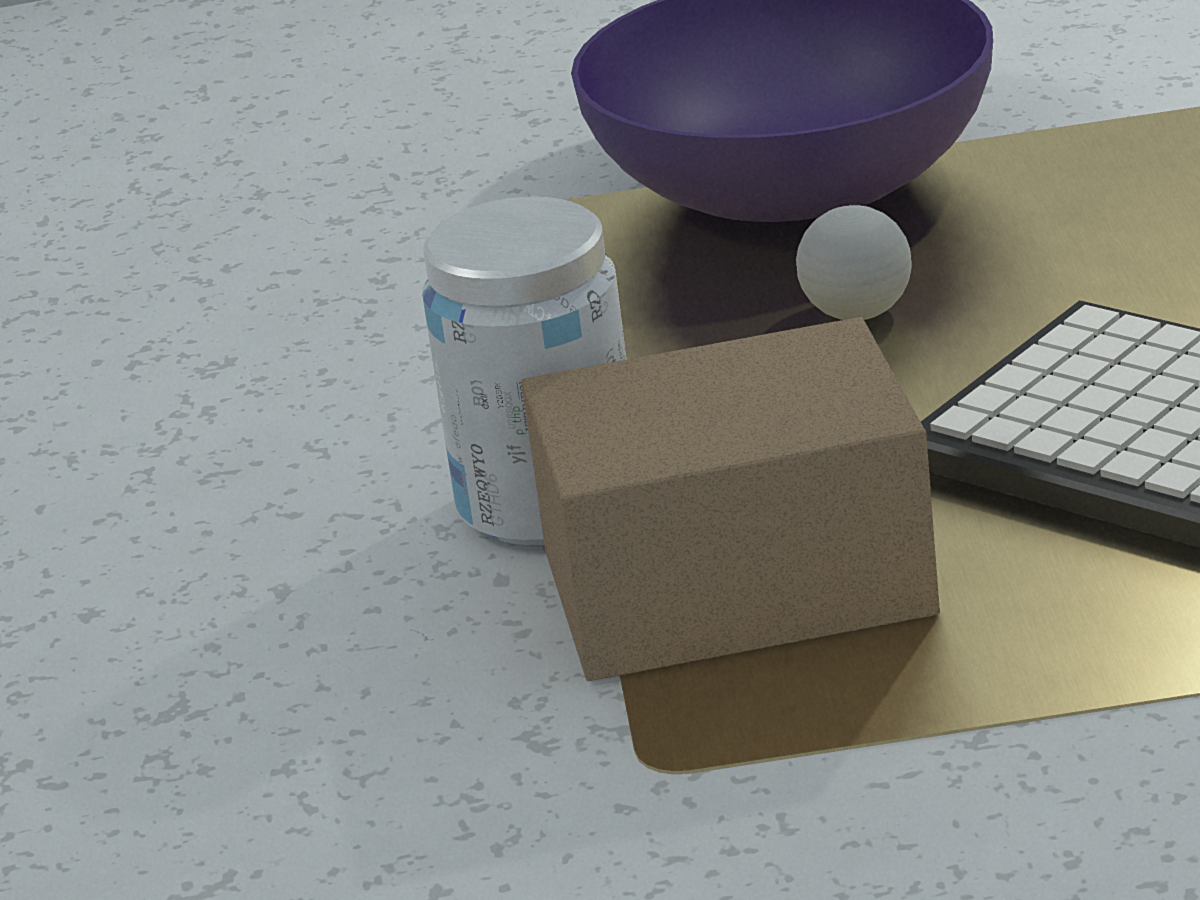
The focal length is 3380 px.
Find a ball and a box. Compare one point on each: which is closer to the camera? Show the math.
Ball: at (853, 262), depth ≈ 138.5 cm
Box: at (732, 497), depth ≈ 117.0 cm
Compare the depths: 117.0 < 138.5
Closer: box
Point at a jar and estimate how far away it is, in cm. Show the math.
Pixel: (507, 330)
Edges: (436, 385), (625, 356)
Apparent size = √((625 - 436)² + (385 - 356)²) = 191 px
Physical size ≈ 7.2 cm
Distance from the camera = focal length · physical size / apparent size = 3380 · 7.2 / 191 = 127.4 cm
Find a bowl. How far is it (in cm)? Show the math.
Pixel: (782, 91)
Edges: (580, 111), (976, 111)
Apparent size = 976 - 580 = 396 px
Physical size ≈ 17.4 cm
Distance from the camera = focal length · physical size / apparent size = 3380 · 17.4 / 396 = 148.5 cm
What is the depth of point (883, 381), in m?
1.205
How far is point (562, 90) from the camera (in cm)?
167.3
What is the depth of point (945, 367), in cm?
137.0
